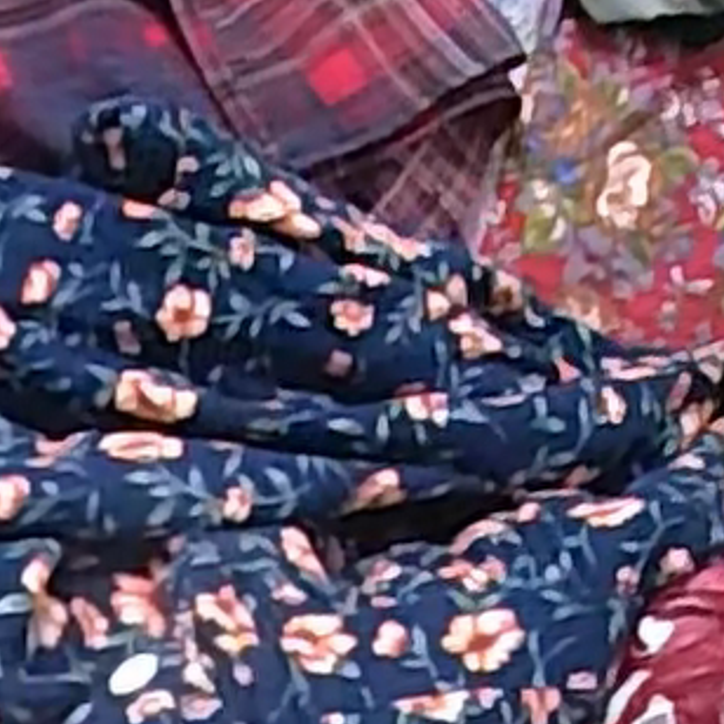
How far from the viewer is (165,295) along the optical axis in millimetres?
501

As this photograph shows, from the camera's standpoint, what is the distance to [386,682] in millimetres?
423

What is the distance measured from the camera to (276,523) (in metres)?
0.47

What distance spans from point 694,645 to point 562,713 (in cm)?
4.2

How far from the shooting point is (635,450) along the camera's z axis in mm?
518

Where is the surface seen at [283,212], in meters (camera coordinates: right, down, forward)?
(-0.024, -0.046, 0.501)

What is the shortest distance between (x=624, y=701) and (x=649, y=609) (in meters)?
0.03

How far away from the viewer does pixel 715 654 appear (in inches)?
17.59

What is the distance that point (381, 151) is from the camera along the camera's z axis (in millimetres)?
582

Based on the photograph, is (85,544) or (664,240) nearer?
(85,544)

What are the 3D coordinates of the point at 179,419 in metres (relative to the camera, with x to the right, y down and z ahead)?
(-0.054, 0.017, 0.490)

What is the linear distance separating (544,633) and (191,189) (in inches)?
6.83

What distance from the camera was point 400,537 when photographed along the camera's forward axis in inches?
19.80

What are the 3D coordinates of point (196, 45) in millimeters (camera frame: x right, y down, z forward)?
(-58, -112, 583)

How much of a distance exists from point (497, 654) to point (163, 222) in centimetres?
17.0

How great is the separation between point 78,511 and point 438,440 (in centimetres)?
11.0

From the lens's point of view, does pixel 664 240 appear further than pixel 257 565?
Yes

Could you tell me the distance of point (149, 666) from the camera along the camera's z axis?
40.8cm

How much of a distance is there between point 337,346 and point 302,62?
138mm

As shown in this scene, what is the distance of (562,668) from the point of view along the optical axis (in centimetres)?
44.4
